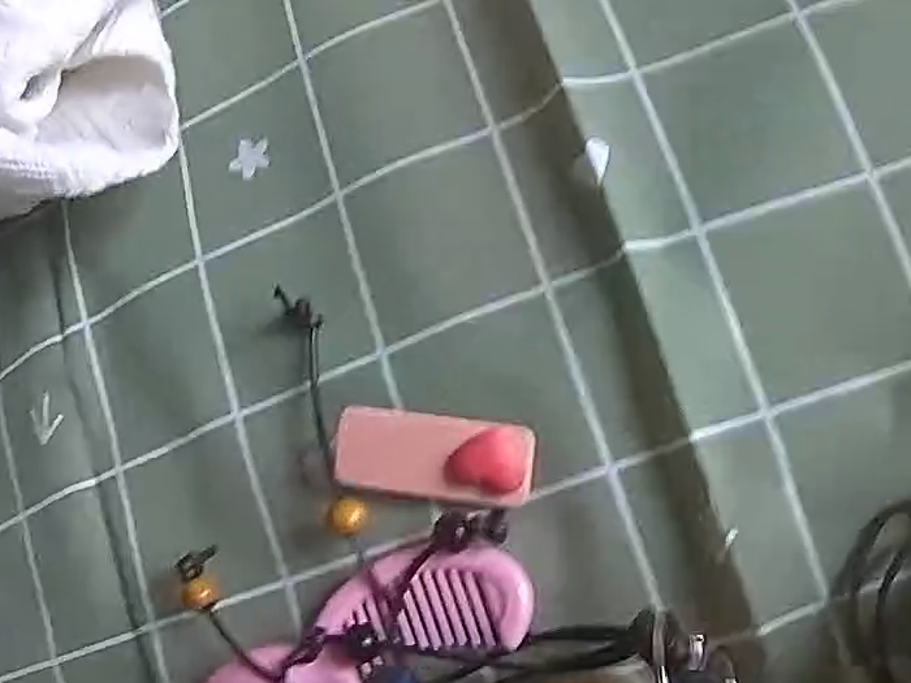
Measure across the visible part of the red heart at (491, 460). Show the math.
True size ≈ 2.1 cm
Edge pixels: (447, 460), (530, 460)
Size in pixels = 530 - 447 = 83 px
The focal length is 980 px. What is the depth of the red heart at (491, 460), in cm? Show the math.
Distance from the camera = focal length · true size / size in pixels = 980 · 2.1 / 83 = 24.8 cm
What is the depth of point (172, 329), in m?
0.276
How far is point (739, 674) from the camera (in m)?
0.230
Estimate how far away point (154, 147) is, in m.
0.251
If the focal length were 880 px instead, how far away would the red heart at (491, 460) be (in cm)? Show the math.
Distance from the camera = focal length · true size / size in pixels = 880 · 2.1 / 83 = 22.3 cm
